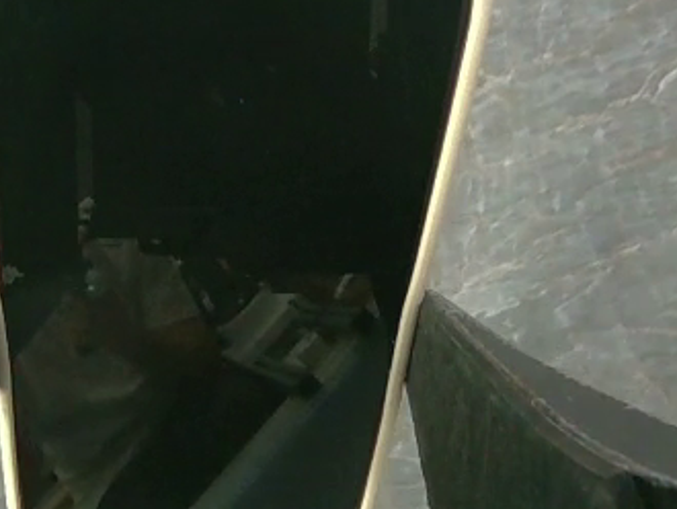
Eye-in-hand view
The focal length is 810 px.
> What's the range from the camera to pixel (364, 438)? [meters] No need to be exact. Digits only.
0.16
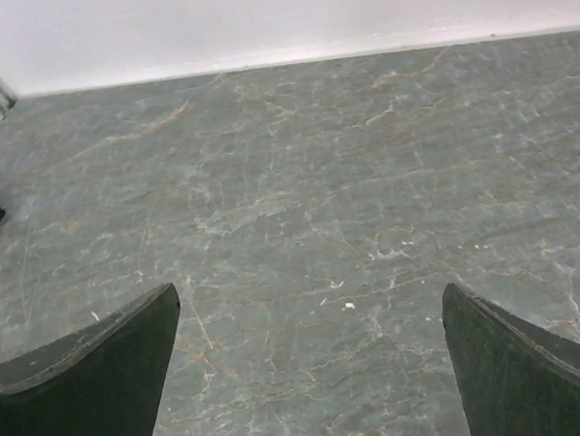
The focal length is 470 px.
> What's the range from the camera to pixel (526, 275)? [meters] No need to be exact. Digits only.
0.35
